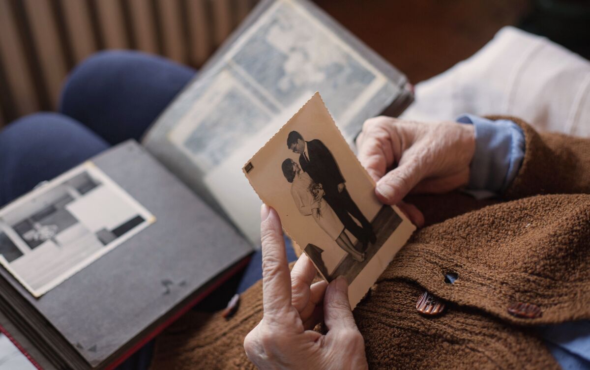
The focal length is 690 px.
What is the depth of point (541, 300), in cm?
46.5
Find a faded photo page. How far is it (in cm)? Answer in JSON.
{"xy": [328, 200], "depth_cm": 49.7}
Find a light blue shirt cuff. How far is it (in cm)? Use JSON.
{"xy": [494, 154], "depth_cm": 58.9}
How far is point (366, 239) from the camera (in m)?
0.517
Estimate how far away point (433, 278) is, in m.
0.492
